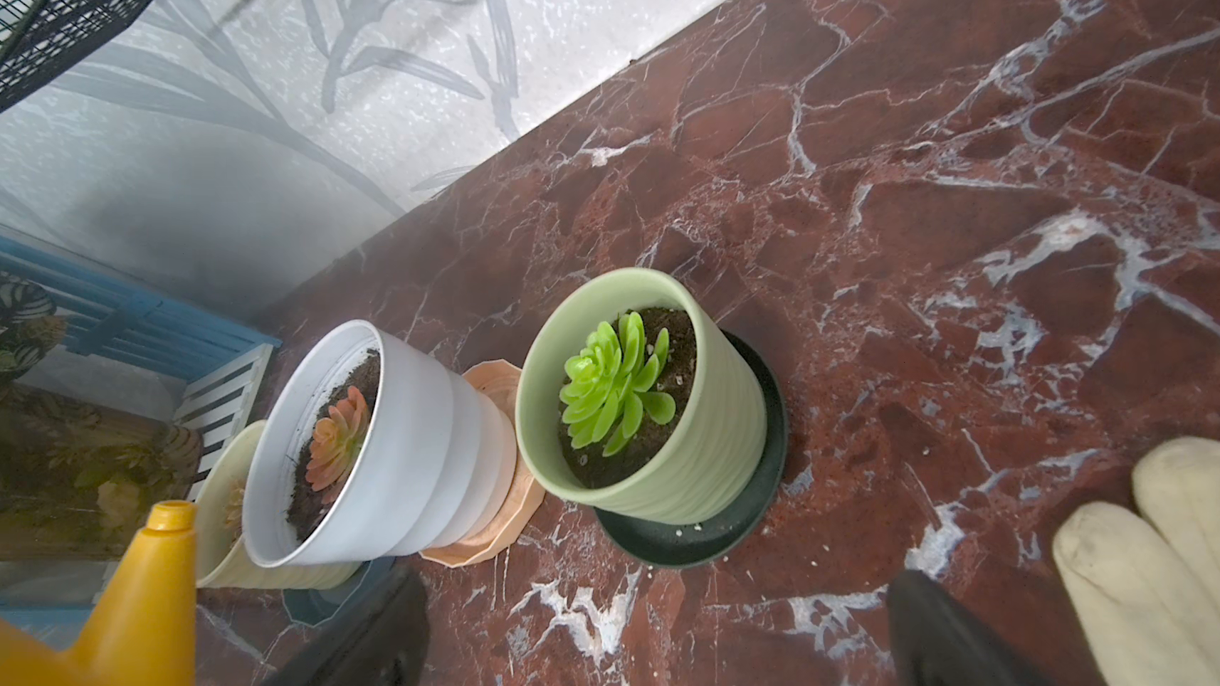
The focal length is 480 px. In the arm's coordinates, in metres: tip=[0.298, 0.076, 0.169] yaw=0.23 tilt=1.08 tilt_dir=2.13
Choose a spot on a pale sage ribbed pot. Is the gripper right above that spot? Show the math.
Pale sage ribbed pot: pixel (696, 475)
Where the gripper would land: (843, 601)
Offset right in the image ≈ -0.038 m
Offset up in the image ≈ 0.043 m
Image right, in the arm's axes = (cos(yaw), sin(yaw)) = (cos(0.23), sin(0.23)) = (0.974, 0.228)
Image up, in the arm's axes = (-sin(yaw), cos(yaw)) = (-0.228, 0.974)
Move = offset right × image right + offset up × image up = -0.038 × (0.974, 0.228) + 0.043 × (-0.228, 0.974) = (-0.047, 0.033) m
Target = tip + move = (0.298, 0.076) + (-0.047, 0.033) = (0.251, 0.109) m
Length of the move = √((-0.047)² + 0.033²) = 0.057 m
Lined up (within 0.02 m)? 0.057 ≥ 0.02, so no
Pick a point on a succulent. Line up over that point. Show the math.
Succulent: pixel (606, 394)
Where the gripper would land: (843, 601)
Offset right in the image ≈ -0.072 m
Offset up in the image ≈ 0.075 m
Image right, in the arm's axes = (cos(yaw), sin(yaw)) = (cos(0.23), sin(0.23)) = (0.974, 0.228)
Image up, in the arm's axes = (-sin(yaw), cos(yaw)) = (-0.228, 0.974)
Move = offset right × image right + offset up × image up = -0.072 × (0.974, 0.228) + 0.075 × (-0.228, 0.974) = (-0.087, 0.057) m
Target = tip + move = (0.298, 0.076) + (-0.087, 0.057) = (0.211, 0.133) m
Length of the move = √((-0.087)² + 0.057²) = 0.104 m
Lined up before moving (within 0.02 m)? 0.104 ≥ 0.02, so no
